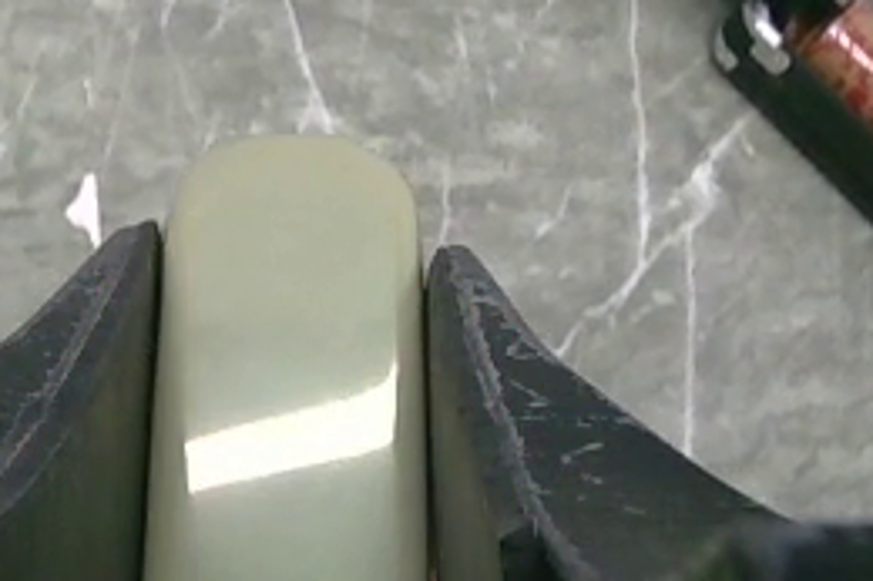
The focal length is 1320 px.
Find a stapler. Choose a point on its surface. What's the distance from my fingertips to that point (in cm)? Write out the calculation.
Where the fingertips would meet: at (306, 272), depth ≈ 14.9 cm
Stapler: at (280, 478), depth ≈ 12.3 cm
Ahead = object depth - fingertip depth = 12.3 - 14.9 = -2.6 cm
Right of the fingertips ≈ -0.1 cm
Down from the fingertips ≈ 1.6 cm
Total distance = √(ahead² + right² + down²) = √((-2.6)² + (-0.1)² + 1.6²) = 3.1 cm
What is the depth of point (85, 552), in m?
0.102
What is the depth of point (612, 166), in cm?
48.2
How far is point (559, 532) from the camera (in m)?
0.071
